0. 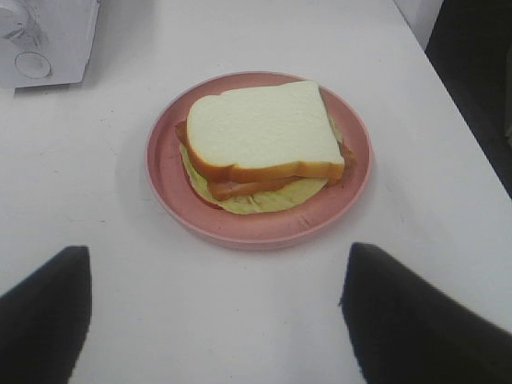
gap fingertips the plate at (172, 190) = 30.8 cm
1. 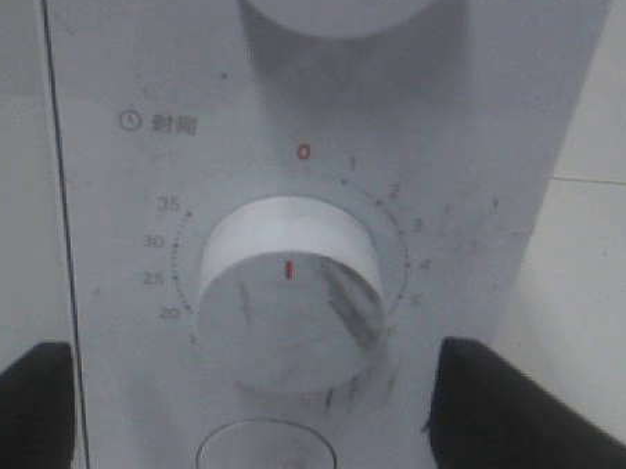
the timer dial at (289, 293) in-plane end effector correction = right: 0.7 cm, up: 1.2 cm
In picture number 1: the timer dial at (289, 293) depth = 12.8 cm
